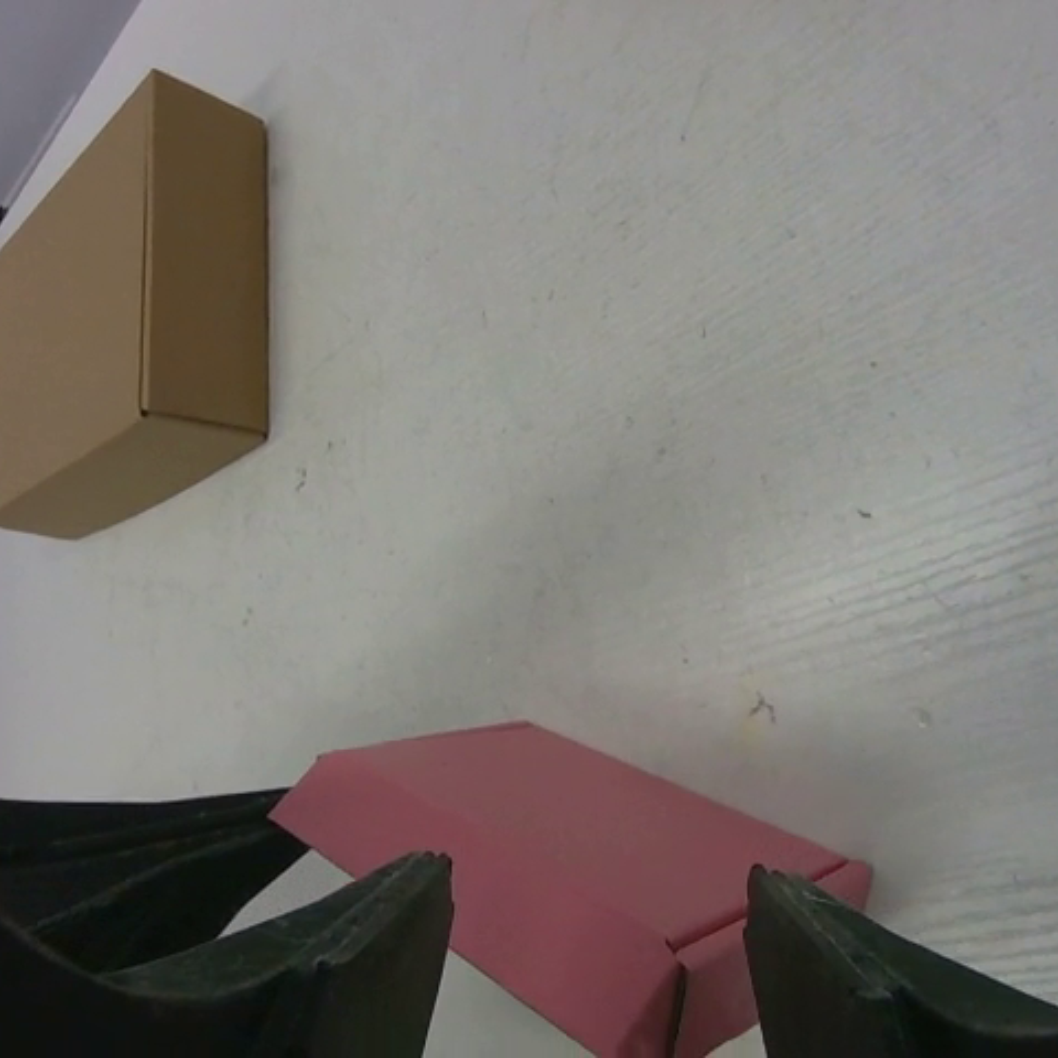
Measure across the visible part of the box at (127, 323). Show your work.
Actual size ≈ 24.4 cm
Opposite edges: (116, 520), (142, 82)
Size in the image = √((142 - 116)² + (520 - 82)²) = 439 px
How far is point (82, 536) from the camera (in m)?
0.57
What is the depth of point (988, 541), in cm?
20.5
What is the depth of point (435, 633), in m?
0.34
